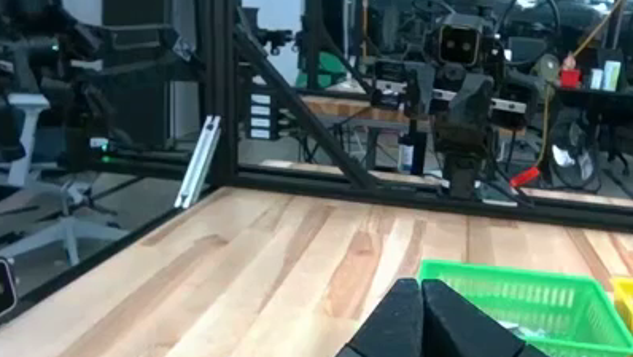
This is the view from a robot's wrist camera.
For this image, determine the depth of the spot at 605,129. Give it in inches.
approximately 150 in
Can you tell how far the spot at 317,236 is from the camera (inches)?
approximately 25 in
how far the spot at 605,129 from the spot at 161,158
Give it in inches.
approximately 151 in
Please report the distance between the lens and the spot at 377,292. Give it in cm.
approximately 51 cm
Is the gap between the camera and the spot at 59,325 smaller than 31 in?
yes
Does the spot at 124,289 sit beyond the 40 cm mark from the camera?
yes
